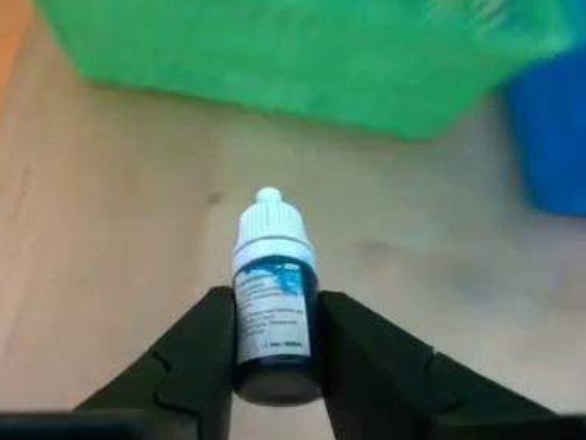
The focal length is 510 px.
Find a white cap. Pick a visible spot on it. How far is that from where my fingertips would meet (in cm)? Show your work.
Where the fingertips would meet: pixel (271, 307), depth ≈ 10.9 cm
White cap: pixel (271, 227), depth ≈ 10.8 cm
Forward = object depth − fingertip depth = 10.8 − 10.9 = -0.1 cm
Right of the fingertips ≈ 0.0 cm
Down from the fingertips ≈ -1.7 cm
Straight-line distance = √(forward² + right² + down²) = √((-0.1)² + 0.0² + (-1.7)²) = 1.7 cm
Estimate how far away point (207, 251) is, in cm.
15.0
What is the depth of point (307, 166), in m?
0.165
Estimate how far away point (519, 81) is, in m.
0.174
